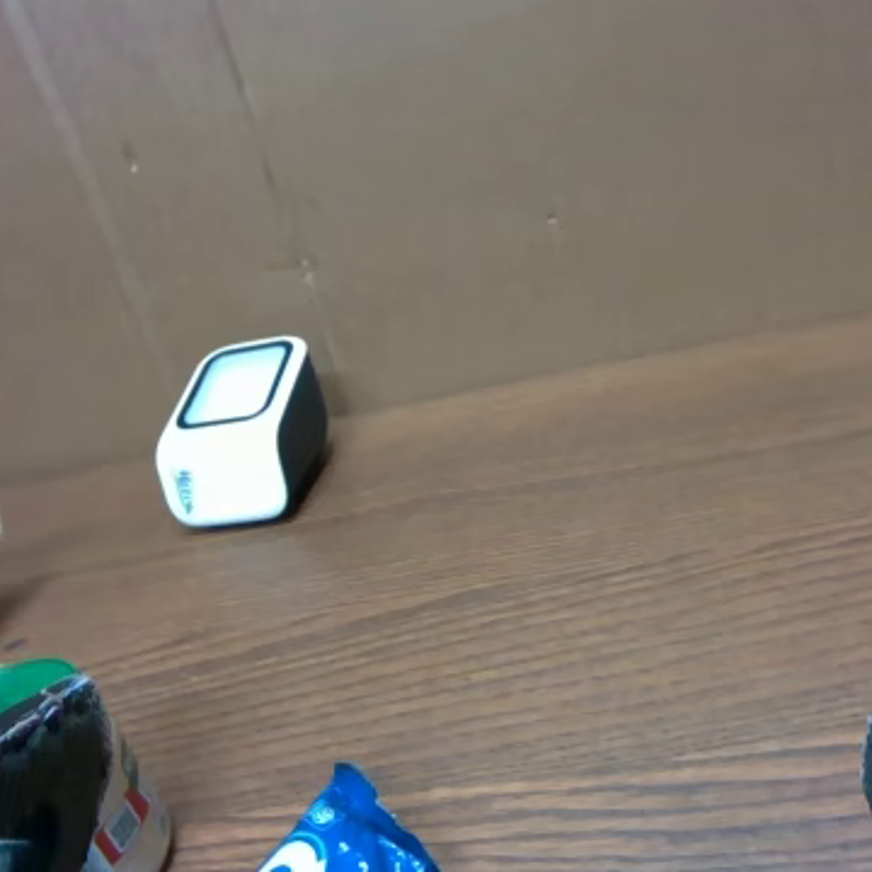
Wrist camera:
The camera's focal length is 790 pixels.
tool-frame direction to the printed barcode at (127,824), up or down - down
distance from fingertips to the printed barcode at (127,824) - 253mm
